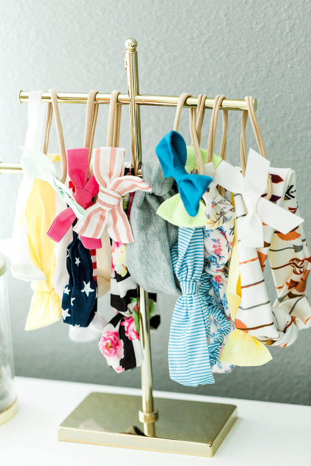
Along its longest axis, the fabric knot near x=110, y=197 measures 4 in.
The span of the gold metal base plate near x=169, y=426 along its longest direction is 8 in.
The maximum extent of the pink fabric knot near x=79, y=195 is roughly 4 in.
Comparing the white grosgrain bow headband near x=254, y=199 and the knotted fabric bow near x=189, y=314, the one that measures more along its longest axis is the knotted fabric bow.
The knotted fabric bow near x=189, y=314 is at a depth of 30 in.
